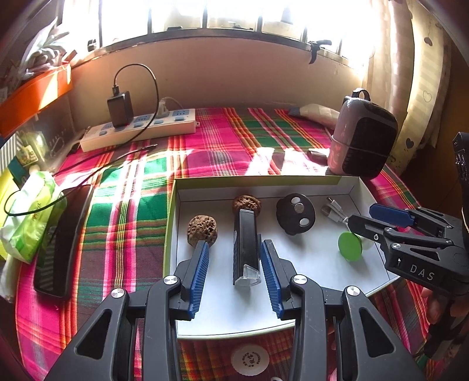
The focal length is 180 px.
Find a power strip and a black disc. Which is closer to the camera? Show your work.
Power strip: pixel (138, 132), depth ≈ 28.5 cm
Black disc: pixel (296, 213), depth ≈ 17.7 cm
Comparison: 17.7 < 28.5
Closer: black disc
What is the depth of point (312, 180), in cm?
20.0
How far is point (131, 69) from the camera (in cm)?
30.8
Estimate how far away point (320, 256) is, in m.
0.166
